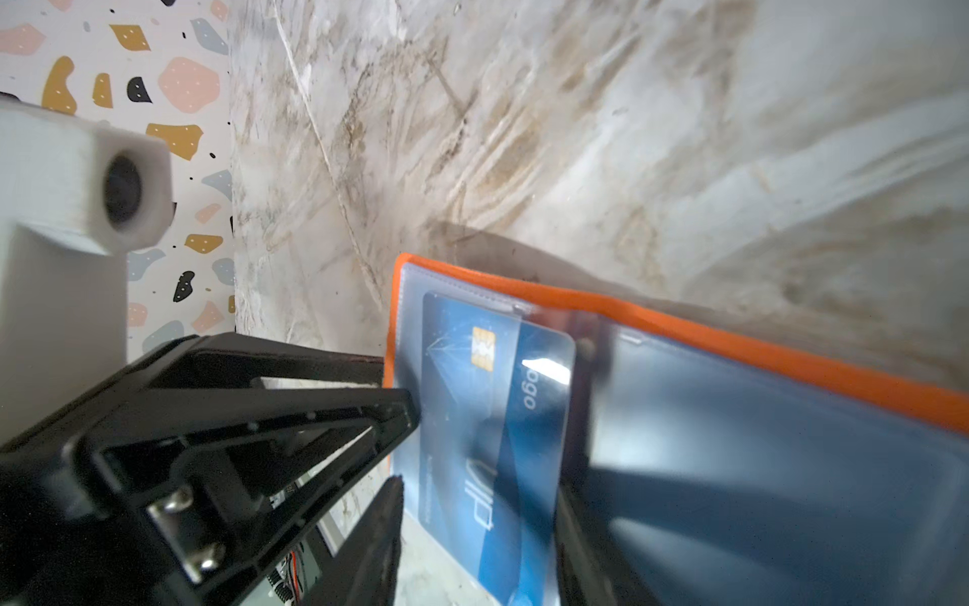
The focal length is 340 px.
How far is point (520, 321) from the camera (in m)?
0.09
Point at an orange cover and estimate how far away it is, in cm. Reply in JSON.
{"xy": [718, 342], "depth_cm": 7.1}
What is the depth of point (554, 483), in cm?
8.7
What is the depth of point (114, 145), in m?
0.09
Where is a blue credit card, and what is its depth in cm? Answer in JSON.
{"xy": [496, 364], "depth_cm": 9.5}
